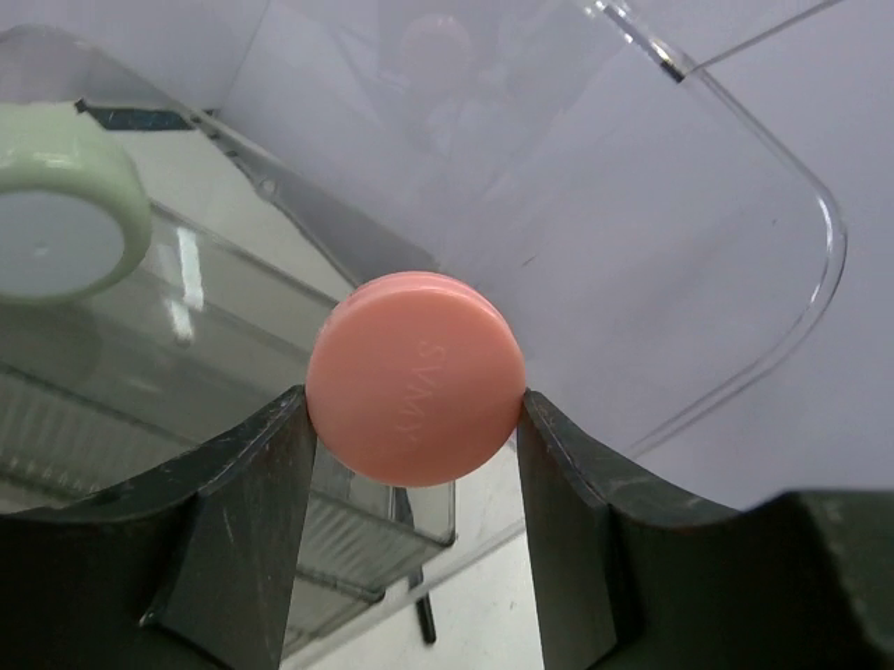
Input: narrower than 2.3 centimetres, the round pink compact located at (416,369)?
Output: no
